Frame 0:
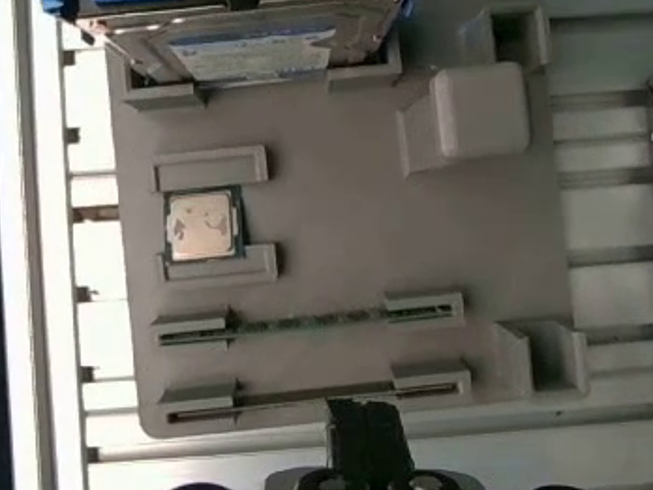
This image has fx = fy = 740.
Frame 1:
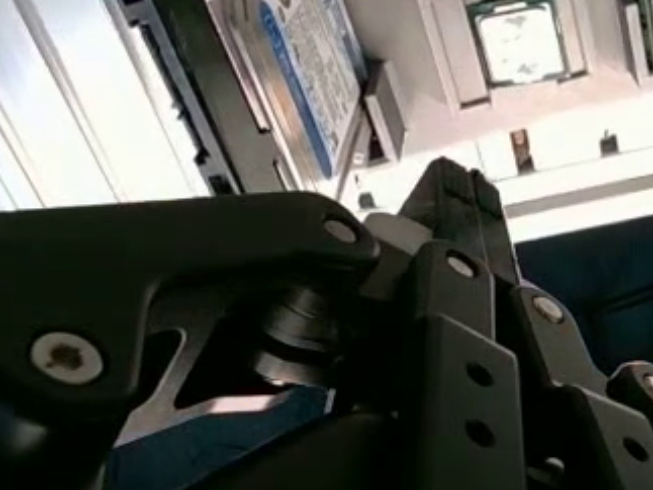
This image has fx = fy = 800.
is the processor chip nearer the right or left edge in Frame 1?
right
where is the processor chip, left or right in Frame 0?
left
